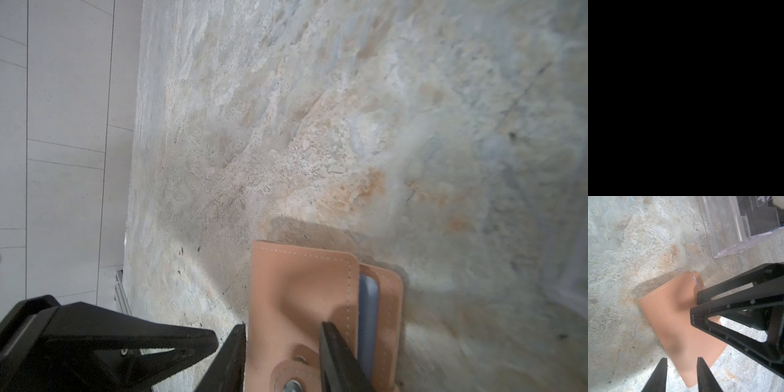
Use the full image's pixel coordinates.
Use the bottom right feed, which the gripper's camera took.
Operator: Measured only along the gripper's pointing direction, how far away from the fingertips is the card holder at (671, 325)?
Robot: About 36 millimetres.
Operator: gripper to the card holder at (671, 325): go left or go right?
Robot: Confirmed: left.
